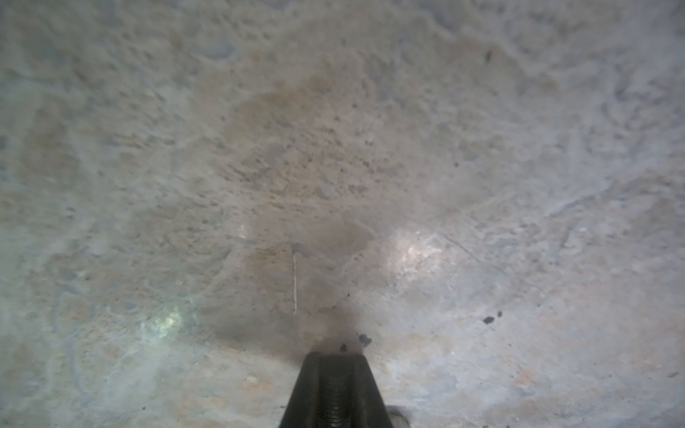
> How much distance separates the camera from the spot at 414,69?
0.053 meters
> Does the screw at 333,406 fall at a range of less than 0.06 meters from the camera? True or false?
False
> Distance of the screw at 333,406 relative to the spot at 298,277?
0.040 meters
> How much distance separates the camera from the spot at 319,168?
0.063 meters
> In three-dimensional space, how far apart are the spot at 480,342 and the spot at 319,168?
0.091 meters
